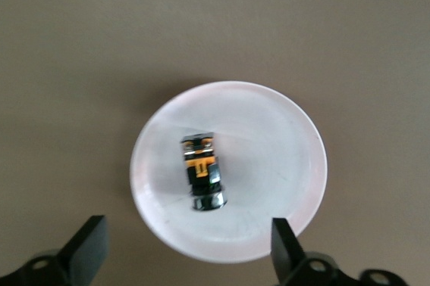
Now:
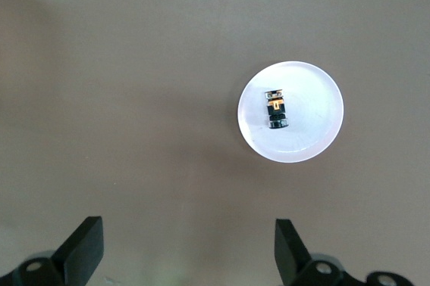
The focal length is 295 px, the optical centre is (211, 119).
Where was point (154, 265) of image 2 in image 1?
out of view
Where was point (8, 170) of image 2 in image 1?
out of view
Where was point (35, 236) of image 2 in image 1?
out of view
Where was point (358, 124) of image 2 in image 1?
[349, 190]
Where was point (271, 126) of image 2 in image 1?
[196, 206]
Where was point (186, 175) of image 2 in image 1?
hidden
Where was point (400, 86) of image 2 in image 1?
[420, 127]
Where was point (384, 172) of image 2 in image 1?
[389, 265]
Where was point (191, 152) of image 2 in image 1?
[56, 241]
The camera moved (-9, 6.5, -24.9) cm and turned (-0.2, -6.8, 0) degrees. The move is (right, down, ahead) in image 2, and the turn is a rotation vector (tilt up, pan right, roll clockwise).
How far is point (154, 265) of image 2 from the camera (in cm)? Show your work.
Same point in image 1: out of view, so can't triangulate
Estimated depth ~ 65.3 cm
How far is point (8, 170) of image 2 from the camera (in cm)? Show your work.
Same point in image 1: out of view, so can't triangulate
Estimated depth ~ 63.0 cm
